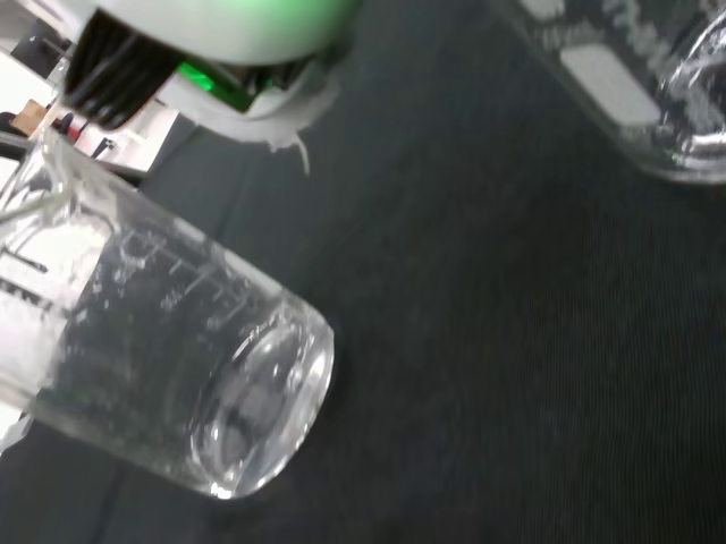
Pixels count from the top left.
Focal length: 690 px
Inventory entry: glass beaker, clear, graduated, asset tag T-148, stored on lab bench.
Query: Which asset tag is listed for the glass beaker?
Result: Asset tag T-148
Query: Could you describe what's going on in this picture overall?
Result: Two clear glass vessels with white markings are seen against a dark, fabric-like surface, one on the left and one partly cut off at the top right. A white device with a green glow and a dark ribbed part hangs in at the top. A bright, cluttered area is visible in the upper left corner.
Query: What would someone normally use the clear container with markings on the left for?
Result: It is normally used for holding, mixing and roughly measuring liquids.
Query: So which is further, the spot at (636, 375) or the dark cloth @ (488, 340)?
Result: The dark cloth @ (488, 340) is deeper.
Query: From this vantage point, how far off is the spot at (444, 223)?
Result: Depth: 20.7 centimeters.
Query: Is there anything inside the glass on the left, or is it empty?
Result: The glass on the left looks empty.
